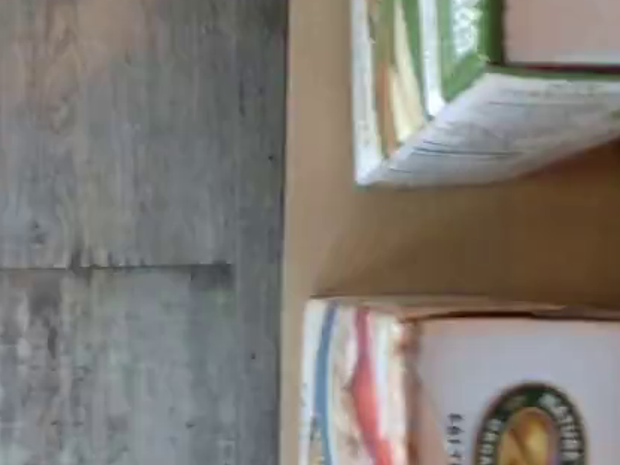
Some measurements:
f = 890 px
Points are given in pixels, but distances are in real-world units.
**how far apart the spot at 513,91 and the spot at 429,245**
186 millimetres

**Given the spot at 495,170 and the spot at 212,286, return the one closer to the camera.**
The nearer one is the spot at 495,170.

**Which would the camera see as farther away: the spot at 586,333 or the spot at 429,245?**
The spot at 429,245 is farther.

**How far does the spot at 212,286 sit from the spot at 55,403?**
roughly 98 millimetres

